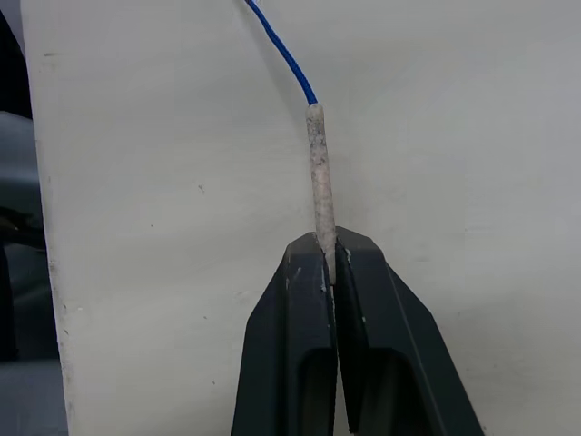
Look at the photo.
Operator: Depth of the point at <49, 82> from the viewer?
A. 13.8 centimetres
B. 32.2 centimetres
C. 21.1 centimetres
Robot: A
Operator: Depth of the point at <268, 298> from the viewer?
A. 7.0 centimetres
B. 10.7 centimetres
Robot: A
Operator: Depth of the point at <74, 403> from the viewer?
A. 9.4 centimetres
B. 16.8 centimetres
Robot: A
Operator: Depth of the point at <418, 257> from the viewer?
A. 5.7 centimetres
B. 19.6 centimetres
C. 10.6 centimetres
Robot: C
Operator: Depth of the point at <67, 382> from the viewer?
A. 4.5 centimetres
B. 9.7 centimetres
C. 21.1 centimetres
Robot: B
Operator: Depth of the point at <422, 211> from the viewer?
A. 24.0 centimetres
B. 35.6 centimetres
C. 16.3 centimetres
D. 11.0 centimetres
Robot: D
